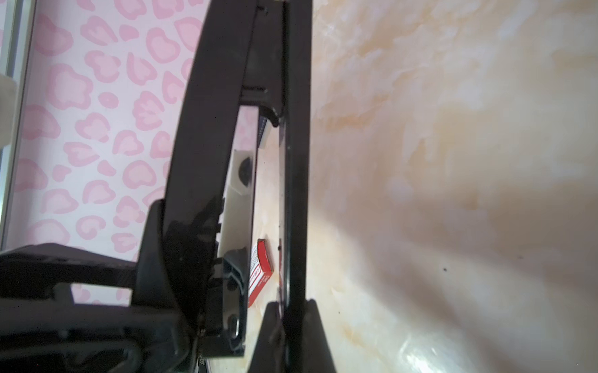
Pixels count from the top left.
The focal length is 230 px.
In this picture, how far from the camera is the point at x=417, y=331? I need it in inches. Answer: 4.2 inches
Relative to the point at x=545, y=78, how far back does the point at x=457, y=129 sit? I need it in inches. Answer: 0.9 inches
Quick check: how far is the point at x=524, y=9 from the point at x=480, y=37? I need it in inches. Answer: 0.6 inches
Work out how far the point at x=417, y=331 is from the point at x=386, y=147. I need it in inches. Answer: 3.5 inches
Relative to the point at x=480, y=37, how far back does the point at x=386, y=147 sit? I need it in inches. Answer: 1.3 inches
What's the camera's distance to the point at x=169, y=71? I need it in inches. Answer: 21.7 inches
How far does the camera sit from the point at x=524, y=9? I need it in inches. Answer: 3.7 inches
